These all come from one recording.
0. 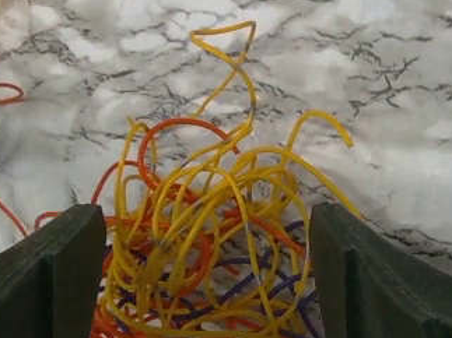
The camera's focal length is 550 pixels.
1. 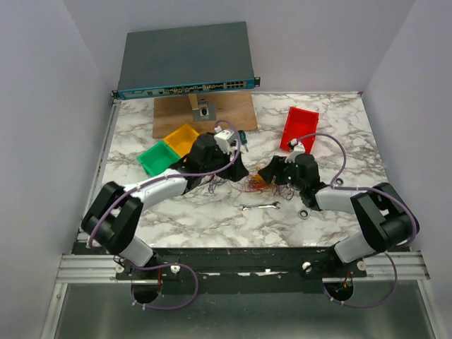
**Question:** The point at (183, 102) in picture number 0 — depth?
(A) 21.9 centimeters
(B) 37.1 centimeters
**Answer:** A

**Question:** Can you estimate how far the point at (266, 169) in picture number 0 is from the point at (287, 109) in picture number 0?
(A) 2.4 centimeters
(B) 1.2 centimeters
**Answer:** A

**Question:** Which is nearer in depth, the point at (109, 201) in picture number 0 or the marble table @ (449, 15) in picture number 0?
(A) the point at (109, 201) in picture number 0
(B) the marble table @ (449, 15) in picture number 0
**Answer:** B

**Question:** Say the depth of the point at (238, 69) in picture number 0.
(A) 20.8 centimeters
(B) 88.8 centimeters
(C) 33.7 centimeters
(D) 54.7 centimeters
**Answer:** A

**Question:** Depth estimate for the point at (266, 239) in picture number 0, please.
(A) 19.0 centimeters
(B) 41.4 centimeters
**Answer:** A

